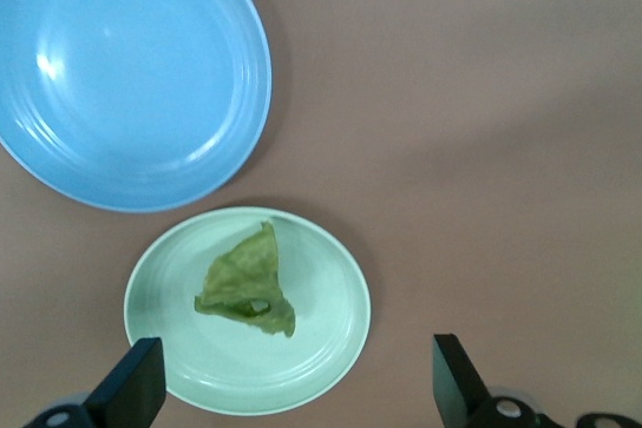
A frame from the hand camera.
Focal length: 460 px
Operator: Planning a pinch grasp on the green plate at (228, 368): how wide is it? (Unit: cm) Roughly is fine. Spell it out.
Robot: Twenty centimetres.
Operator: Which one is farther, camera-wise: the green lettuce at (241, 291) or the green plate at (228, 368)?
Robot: The green plate.
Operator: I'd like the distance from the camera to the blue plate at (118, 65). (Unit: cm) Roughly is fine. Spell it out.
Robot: Thirty-two centimetres.
